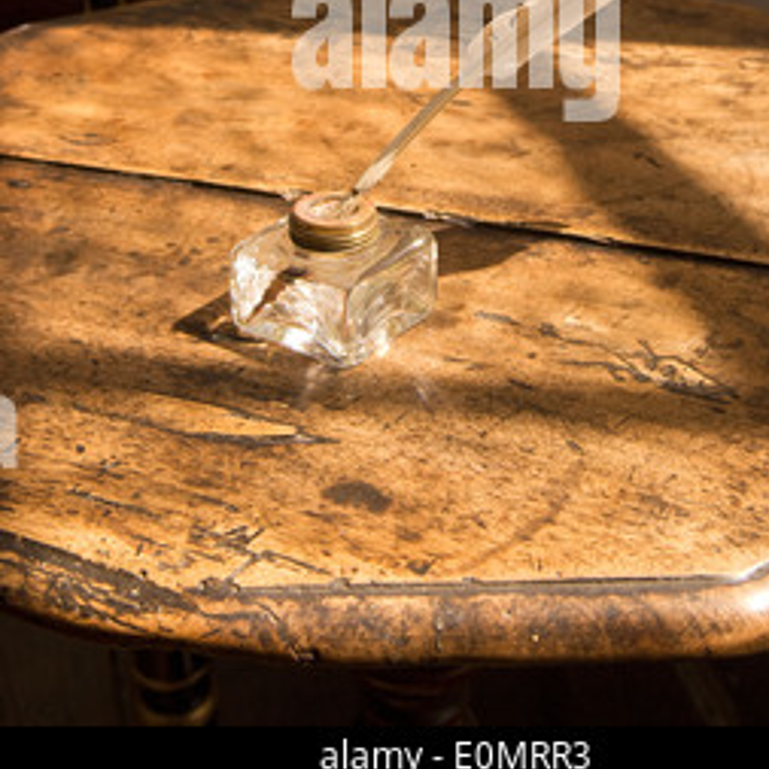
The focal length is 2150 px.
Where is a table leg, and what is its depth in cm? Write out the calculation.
Position in the image: (417, 697)
Edges: (363, 697), (469, 697)
Size in pixels = 469 − 363 = 106 px
Real size ≈ 5.4 cm
Depth = focal length × real size ÷ size in pixels = 2150 × 5.4 ÷ 106 = 109.5 cm
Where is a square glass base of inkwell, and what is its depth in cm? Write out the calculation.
Position in the image: (335, 281)
Edges: (232, 293), (436, 265)
Size in pixels = √((436 − 232)² + (293 − 265)²) = 206 px
Real size ≈ 7.9 cm
Depth = focal length × real size ÷ size in pixels = 2150 × 7.9 ÷ 206 = 82.5 cm
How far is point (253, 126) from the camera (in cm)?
99.0
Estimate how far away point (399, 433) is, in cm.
77.6
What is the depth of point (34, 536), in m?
0.736
